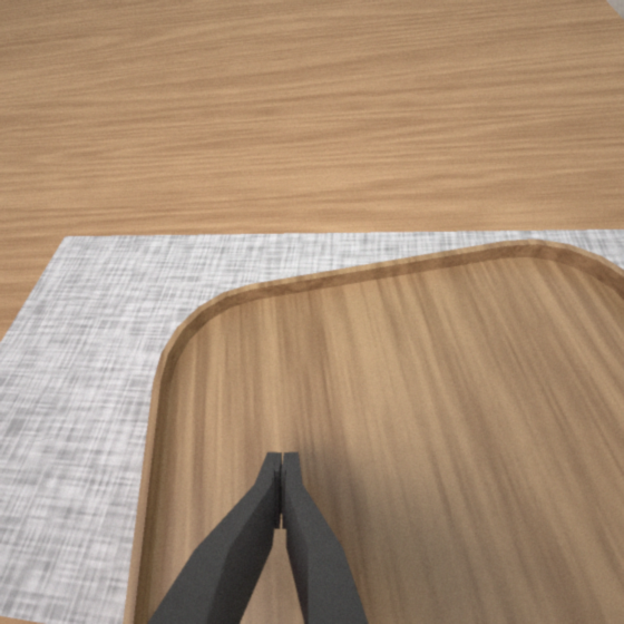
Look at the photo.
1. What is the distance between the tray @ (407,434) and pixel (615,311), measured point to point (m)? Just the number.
0.134
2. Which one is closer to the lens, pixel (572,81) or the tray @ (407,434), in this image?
tray @ (407,434)
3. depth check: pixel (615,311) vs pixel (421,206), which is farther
pixel (421,206)
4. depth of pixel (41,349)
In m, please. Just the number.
0.239
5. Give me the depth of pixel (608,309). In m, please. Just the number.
0.203
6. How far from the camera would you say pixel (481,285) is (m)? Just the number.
0.221
